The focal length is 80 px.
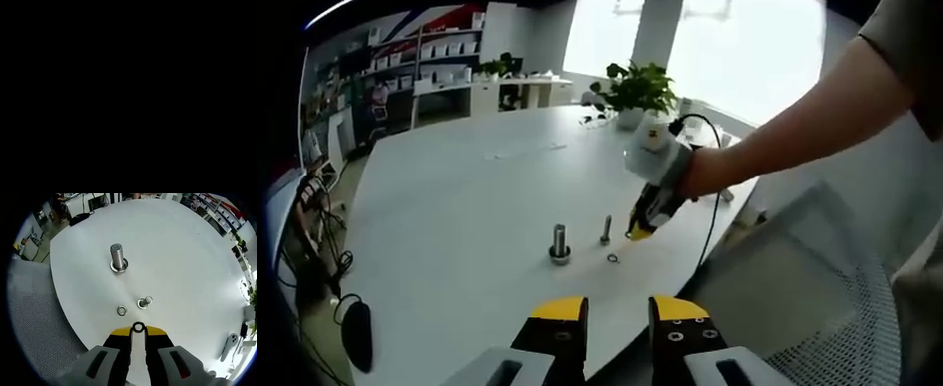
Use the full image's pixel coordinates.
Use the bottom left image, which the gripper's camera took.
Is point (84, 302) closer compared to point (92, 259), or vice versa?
point (84, 302)

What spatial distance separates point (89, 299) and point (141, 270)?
129 mm

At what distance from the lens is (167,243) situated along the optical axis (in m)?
0.22

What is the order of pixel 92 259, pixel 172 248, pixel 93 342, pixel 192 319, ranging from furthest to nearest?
pixel 172 248 → pixel 92 259 → pixel 192 319 → pixel 93 342

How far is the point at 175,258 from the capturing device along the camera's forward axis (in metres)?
0.20

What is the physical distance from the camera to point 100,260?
0.19 metres

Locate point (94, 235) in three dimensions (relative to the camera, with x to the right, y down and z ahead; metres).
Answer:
(-0.133, -0.179, 0.213)

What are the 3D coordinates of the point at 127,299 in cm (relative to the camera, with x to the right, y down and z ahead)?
(-1.4, 2.0, 16.8)

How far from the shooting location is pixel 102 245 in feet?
0.66

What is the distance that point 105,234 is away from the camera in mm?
214

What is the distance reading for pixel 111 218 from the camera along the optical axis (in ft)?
0.80

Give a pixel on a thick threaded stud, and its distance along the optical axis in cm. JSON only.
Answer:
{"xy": [117, 256], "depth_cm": 13.1}

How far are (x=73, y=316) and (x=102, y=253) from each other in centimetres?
17.0

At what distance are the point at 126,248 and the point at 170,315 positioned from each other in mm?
192

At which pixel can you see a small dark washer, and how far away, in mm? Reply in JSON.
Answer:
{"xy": [138, 327], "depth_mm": 126}

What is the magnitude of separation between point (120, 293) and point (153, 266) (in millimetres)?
99

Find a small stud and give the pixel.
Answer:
[144, 302]

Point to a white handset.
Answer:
[227,348]

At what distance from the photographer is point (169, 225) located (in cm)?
25.3

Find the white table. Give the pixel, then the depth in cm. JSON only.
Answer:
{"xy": [180, 261], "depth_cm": 20.3}

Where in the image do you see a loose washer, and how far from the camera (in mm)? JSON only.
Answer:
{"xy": [122, 310], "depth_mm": 162}

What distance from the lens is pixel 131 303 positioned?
0.17m

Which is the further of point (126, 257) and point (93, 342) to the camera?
point (126, 257)
